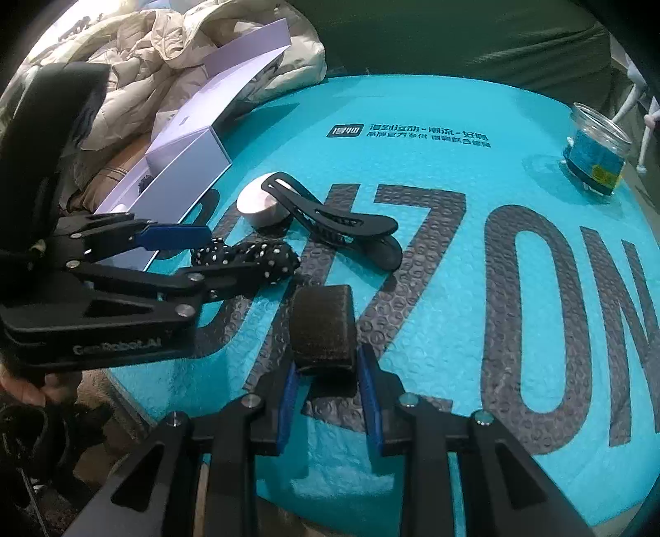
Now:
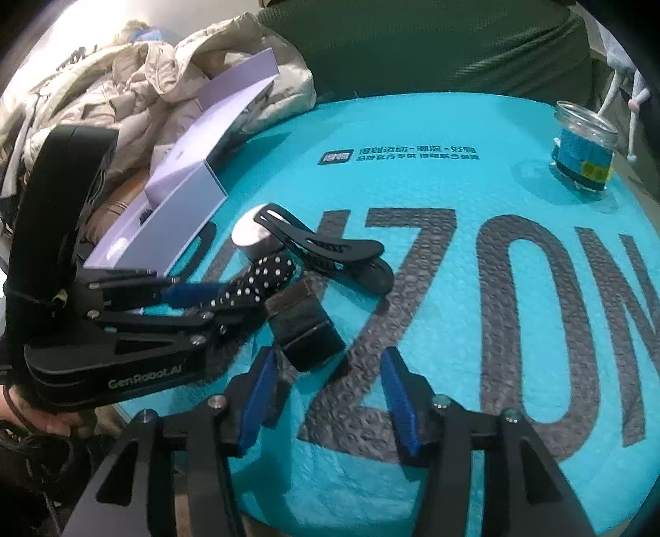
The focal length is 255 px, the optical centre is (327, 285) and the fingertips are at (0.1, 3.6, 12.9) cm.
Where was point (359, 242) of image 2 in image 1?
[371, 217]
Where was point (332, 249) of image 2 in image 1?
[341, 222]
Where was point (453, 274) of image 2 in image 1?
[460, 257]
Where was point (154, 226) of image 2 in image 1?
[153, 192]
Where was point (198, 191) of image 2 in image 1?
[202, 157]
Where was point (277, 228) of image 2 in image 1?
[285, 197]
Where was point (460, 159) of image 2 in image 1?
[471, 145]
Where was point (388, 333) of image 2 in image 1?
[394, 311]
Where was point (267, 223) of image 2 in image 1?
[275, 192]
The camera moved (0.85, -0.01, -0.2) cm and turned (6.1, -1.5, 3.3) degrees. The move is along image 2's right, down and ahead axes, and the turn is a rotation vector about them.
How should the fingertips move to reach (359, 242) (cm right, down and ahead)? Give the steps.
Same point in image 1: (371, 217)
Lens distortion: small
Corrected for the turn = (371, 217) rotated by (-6.1, 1.5, -3.3) degrees = (374, 243)
Parallax in x = 374 - 359 = 15 px
Pixels from centre = 374 - 327 = 47 px
Depth = (focal length × move right - pixels from centre × move ahead) / parallax = (255 × 0.85 - 47 × (-0.2)) / 15 = (216.75 - (-9.4)) / 15 = 226.15 / 15 = 15.1 cm
Right of the camera = (x - centre x) × depth / focal length = (359 - 327) × 15.1 / 255 = 1.9 cm
Down from the camera = (y - centre y) × depth / focal length = (242 - 285) × 15.1 / 255 = -2.5 cm
Offset = (right, down, depth) - fingertips = (1.9, -2.5, 15.1) - (0.1, 3.6, 12.9) = (1.8, -6.1, 2.2) cm
Between the fingers? no
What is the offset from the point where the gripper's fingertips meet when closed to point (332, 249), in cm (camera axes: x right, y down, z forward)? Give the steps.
Same point in image 1: (341, 222)
Lens distortion: small
Corrected for the turn = (341, 222) rotated by (-6.1, 1.5, -3.3) degrees = (345, 249)
Parallax in x = 345 - 332 = 13 px
Pixels from centre = 345 - 327 = 18 px
Depth = (focal length × move right - pixels from centre × move ahead) / parallax = (255 × 0.85 - 18 × (-0.2)) / 13 = (216.75 - (-3.6)) / 13 = 220.35 / 13 = 16.9 cm
Right of the camera = (x - centre x) × depth / focal length = (332 - 327) × 16.9 / 255 = 0.3 cm
Down from the camera = (y - centre y) × depth / focal length = (249 - 285) × 16.9 / 255 = -2.4 cm
Offset = (right, down, depth) - fingertips = (0.3, -2.4, 16.9) - (0.1, 3.6, 12.9) = (0.2, -6.0, 4.0) cm
Between the fingers? no
